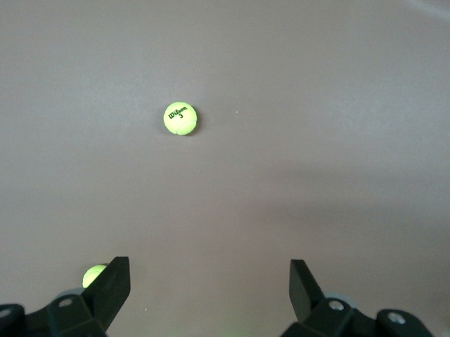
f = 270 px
The fingertips would draw level with the ball near [180, 115] after a forward move of 40.1 cm.
Lining the jaws up with the ball near [180, 115] requires a translation of 8.5 cm left and 14.1 cm up.
